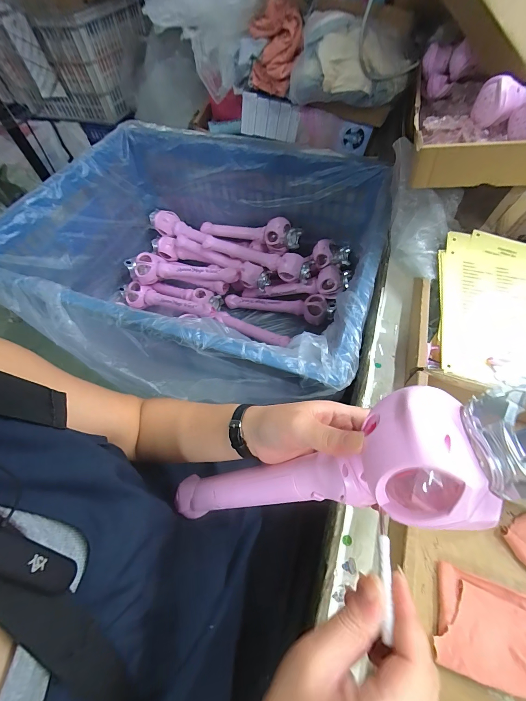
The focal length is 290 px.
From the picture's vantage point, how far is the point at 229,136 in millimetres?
763

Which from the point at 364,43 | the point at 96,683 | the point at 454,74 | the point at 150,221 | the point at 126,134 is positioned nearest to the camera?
the point at 96,683

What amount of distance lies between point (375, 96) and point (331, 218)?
28.5cm

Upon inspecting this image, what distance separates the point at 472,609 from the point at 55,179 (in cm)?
107.7

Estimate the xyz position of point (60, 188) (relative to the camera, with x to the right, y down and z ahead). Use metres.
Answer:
(-0.510, -0.409, 0.730)

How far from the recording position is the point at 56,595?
0.182m

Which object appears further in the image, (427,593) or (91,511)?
(427,593)

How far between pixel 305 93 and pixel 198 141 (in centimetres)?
30.5

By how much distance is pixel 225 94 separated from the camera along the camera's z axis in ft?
2.347

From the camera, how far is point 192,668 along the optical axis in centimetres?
30.4

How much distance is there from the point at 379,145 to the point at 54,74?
1.438m

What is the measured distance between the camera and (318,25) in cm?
55.1

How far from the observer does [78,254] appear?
786 mm

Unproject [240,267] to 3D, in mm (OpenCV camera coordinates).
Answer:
(-75, -269, 945)

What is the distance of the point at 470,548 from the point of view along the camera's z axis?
1.067 ft

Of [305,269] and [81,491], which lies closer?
[81,491]

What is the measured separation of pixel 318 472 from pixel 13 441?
0.215 m

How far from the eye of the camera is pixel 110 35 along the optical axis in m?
1.170

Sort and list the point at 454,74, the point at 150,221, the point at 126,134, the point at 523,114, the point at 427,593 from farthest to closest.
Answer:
the point at 150,221 > the point at 126,134 > the point at 454,74 > the point at 523,114 > the point at 427,593

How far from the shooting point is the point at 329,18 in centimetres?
54.9

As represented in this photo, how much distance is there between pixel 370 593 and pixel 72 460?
0.213m

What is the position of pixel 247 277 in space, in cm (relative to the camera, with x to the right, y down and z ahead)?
(-4.9, -22.8, 90.2)

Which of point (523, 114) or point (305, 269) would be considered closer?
point (523, 114)
